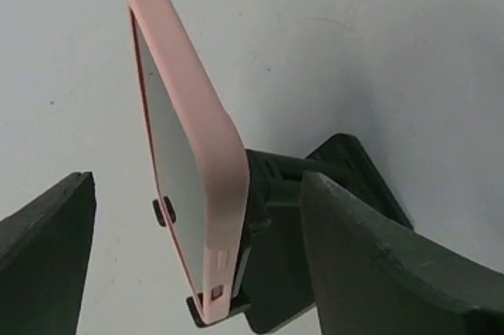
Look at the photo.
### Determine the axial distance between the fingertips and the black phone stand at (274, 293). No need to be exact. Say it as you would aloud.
four centimetres

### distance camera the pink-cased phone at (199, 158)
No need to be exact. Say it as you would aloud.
fourteen centimetres

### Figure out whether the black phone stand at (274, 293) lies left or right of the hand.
right

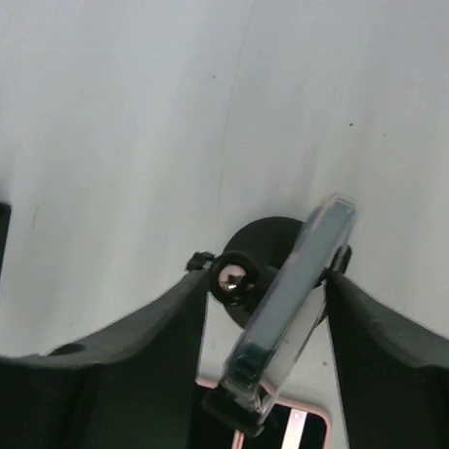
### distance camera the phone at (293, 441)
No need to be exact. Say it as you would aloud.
thirty-three centimetres

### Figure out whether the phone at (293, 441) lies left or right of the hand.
right

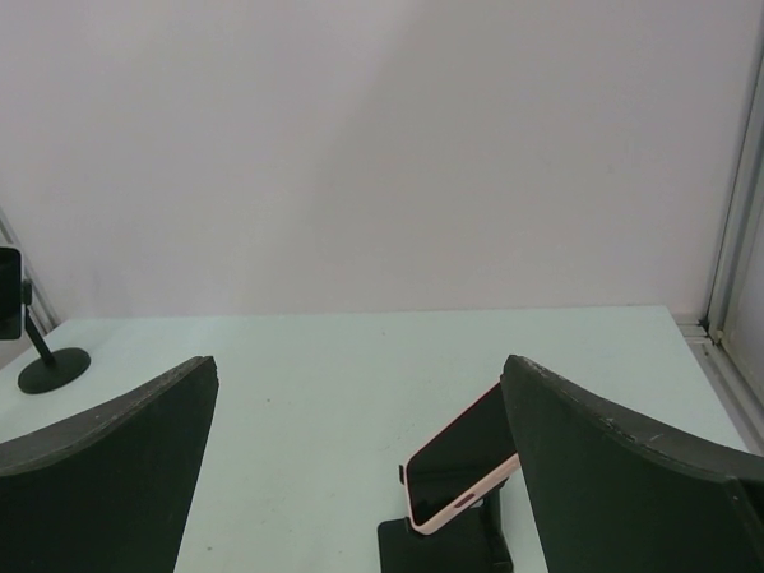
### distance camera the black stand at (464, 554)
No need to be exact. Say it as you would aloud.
forty-three centimetres

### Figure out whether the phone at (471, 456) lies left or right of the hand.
right

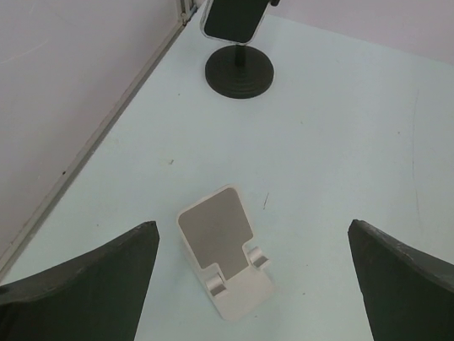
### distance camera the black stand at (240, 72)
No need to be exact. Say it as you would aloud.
fifty-three centimetres

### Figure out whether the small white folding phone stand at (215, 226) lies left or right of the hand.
left

